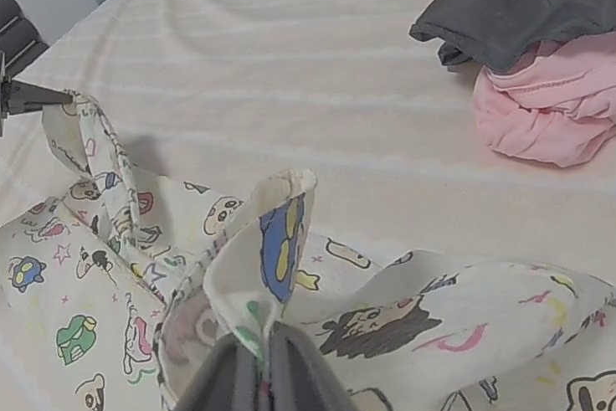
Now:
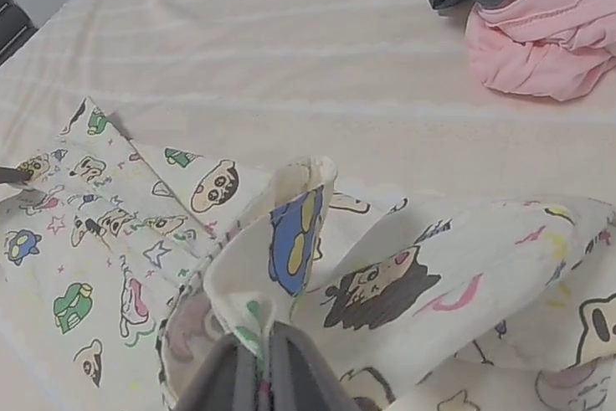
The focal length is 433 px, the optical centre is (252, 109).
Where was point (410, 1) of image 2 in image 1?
[420, 54]
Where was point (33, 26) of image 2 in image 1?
[42, 42]
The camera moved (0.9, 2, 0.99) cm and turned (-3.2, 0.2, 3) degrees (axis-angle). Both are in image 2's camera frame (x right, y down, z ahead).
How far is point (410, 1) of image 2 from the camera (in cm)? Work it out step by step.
Match in image 1: (420, 54)
Lens distortion: too large to triangulate
Depth ≈ 42.7 cm
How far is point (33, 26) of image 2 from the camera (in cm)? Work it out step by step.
Match in image 1: (42, 42)
Lens distortion: too large to triangulate
Depth ≈ 247.3 cm
